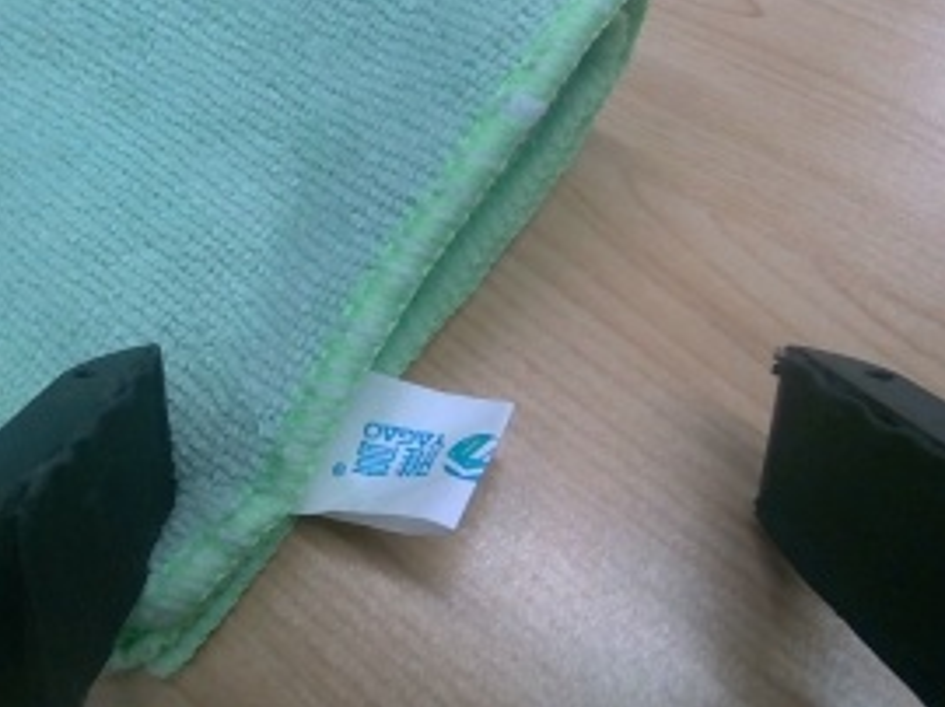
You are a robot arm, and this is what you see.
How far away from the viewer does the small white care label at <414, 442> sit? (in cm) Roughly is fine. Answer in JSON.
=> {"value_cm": 9}
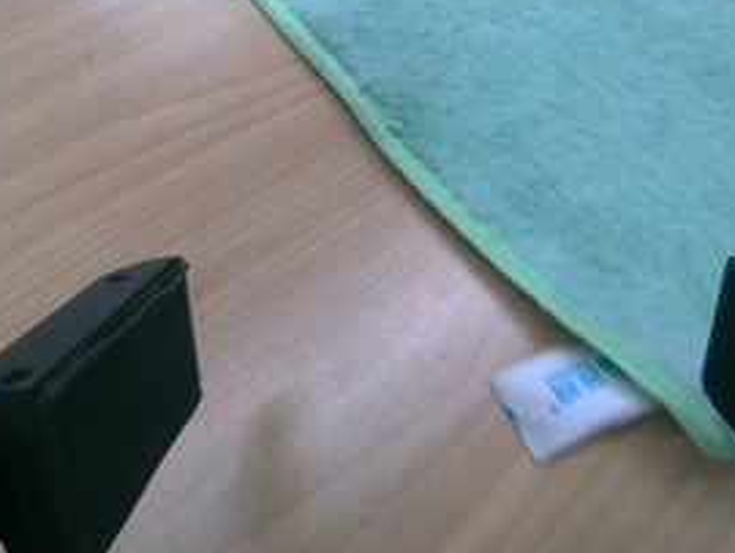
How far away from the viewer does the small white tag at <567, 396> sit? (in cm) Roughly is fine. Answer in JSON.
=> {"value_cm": 13}
